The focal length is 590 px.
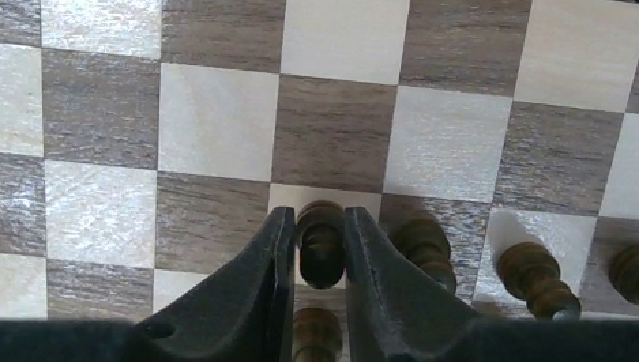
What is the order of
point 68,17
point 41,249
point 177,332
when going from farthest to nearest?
1. point 41,249
2. point 68,17
3. point 177,332

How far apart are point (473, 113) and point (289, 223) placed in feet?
0.20

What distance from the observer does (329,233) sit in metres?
0.14

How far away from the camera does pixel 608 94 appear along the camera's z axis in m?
0.15

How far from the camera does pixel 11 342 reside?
0.03m

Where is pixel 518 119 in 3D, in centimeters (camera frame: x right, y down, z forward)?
(5.3, -1.6, 15.6)

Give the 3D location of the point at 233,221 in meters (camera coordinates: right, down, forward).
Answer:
(-0.024, 0.011, 0.165)

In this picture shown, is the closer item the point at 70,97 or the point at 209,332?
the point at 209,332

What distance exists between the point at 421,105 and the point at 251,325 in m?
0.09

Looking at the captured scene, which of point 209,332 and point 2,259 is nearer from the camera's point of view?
point 209,332

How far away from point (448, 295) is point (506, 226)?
0.08 metres

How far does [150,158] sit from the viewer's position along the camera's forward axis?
6.27 inches

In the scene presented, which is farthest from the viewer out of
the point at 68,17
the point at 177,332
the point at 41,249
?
the point at 41,249

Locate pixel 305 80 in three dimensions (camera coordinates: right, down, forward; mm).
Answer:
(-3, -26, 152)

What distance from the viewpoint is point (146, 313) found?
0.572 ft

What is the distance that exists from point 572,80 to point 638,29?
0.80 inches

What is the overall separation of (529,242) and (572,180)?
0.070 ft

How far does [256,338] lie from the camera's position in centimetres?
7.1

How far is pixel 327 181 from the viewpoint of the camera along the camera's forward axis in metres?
0.16

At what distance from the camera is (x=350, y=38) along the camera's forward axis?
149 millimetres

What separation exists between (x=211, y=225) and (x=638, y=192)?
0.389 ft

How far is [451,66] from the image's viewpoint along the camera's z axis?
0.15 m

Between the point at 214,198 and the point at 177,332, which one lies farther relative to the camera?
the point at 214,198
